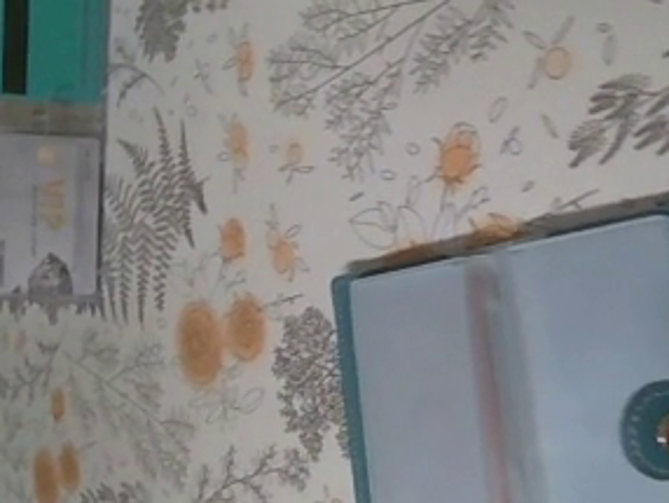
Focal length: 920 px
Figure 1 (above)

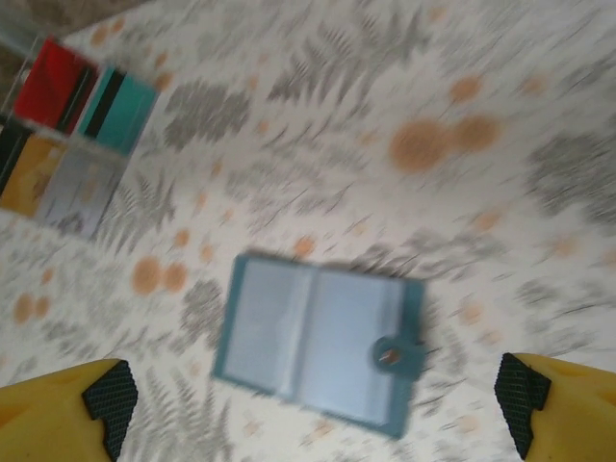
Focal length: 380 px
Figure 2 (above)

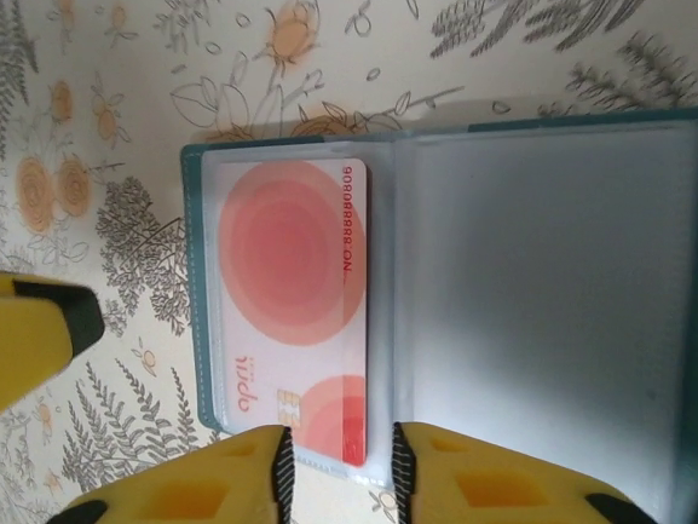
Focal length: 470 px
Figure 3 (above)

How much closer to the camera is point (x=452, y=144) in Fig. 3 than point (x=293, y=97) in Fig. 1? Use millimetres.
256mm.
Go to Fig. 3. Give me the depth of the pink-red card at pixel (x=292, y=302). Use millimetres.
Around 138mm.
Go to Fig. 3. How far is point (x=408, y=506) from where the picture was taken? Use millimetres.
Around 79mm.
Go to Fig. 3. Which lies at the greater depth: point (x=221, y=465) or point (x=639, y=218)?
Point (x=639, y=218).
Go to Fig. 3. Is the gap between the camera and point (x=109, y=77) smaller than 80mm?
Nope.
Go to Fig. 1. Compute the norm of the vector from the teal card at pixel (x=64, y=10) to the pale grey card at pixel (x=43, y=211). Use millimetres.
Around 107mm.
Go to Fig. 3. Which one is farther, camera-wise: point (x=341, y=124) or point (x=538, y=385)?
Point (x=341, y=124).
